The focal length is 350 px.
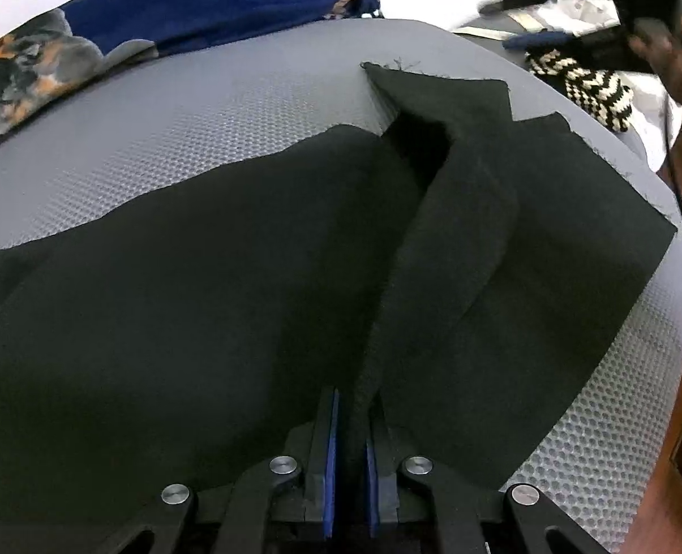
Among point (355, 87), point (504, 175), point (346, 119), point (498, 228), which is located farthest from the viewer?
point (355, 87)

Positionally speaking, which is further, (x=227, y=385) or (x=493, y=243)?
(x=493, y=243)

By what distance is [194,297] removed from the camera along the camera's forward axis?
138 mm

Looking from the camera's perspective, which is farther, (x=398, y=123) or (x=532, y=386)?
(x=398, y=123)

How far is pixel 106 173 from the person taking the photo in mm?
197

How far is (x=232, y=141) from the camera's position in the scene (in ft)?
0.723

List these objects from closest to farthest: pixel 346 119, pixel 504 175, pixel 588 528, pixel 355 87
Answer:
pixel 588 528
pixel 504 175
pixel 346 119
pixel 355 87

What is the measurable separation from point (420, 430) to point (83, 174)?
267 mm

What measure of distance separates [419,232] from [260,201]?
0.266 feet

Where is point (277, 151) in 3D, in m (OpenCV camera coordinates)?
(-0.042, -0.082, 0.216)

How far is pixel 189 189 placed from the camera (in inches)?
6.90

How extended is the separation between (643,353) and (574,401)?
0.261 ft

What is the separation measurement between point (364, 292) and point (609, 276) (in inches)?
6.46

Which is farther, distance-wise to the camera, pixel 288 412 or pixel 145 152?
pixel 145 152

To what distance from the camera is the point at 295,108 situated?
0.252 metres

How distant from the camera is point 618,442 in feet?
0.404

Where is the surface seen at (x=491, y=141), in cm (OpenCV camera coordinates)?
(11.1, -10.3, 23.1)

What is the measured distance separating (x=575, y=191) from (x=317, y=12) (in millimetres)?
422

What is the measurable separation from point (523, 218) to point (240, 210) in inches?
6.43

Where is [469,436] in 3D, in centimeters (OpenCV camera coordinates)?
(4.9, 6.0, 11.7)

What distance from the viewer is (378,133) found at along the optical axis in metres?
0.241

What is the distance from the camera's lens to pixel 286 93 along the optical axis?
0.877 feet

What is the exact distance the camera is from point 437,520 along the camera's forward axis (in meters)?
0.054
